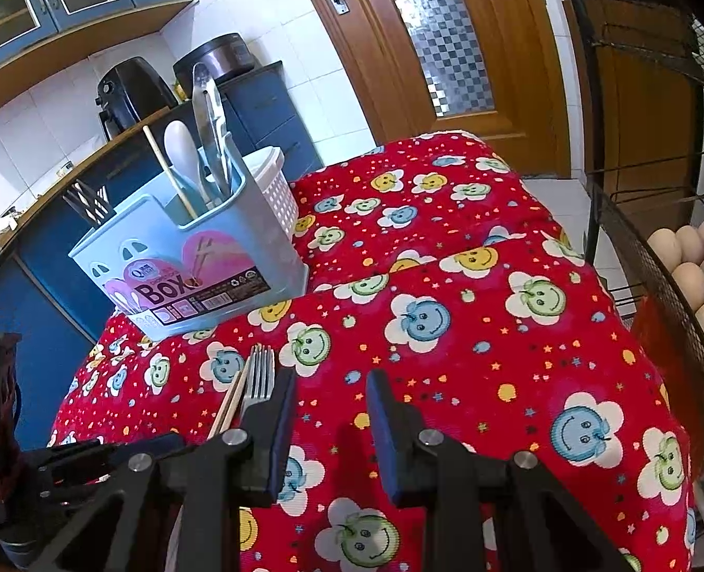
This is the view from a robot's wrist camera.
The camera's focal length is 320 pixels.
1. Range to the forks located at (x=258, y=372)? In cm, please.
About 20.4 centimeters.
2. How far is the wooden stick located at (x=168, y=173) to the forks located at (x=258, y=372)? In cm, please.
About 17.7 centimeters.
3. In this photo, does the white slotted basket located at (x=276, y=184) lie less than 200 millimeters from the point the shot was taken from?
No.
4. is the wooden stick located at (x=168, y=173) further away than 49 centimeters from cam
No.
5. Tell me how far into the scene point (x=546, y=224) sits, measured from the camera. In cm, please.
About 21.8 centimeters.
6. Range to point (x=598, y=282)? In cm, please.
About 16.2 centimeters.
